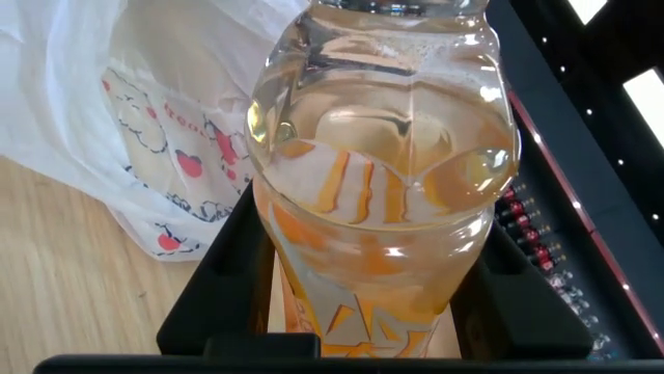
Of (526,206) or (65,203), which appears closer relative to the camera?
(65,203)

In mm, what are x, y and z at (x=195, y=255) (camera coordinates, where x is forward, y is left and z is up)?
(248, 99, -50)

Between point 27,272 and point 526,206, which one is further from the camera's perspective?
point 526,206

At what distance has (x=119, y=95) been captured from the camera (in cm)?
28.5

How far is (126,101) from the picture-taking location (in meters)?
0.288

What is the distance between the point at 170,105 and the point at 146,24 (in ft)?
0.310

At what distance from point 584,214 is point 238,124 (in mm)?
1829

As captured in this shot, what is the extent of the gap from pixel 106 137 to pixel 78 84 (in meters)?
0.037

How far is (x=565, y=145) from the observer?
1795mm

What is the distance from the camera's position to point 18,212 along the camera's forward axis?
0.566ft

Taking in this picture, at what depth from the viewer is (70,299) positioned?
0.576ft

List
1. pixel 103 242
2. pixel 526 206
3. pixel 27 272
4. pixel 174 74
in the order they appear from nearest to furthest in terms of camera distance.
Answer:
1. pixel 27 272
2. pixel 103 242
3. pixel 174 74
4. pixel 526 206

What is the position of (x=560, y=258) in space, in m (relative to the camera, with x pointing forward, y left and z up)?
(1.730, -1.179, -0.370)

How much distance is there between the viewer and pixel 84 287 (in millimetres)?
184

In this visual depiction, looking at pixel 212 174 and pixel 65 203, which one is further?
pixel 212 174

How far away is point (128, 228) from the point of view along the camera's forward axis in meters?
0.215

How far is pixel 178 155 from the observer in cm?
32.2

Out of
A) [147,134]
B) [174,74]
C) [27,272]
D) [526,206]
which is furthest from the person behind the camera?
[526,206]

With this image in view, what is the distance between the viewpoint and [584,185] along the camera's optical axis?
5.765 ft

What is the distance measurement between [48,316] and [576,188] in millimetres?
2132

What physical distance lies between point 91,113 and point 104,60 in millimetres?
61

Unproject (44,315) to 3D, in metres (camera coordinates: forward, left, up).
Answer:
(0.163, 0.138, -0.062)

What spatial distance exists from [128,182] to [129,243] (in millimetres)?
41
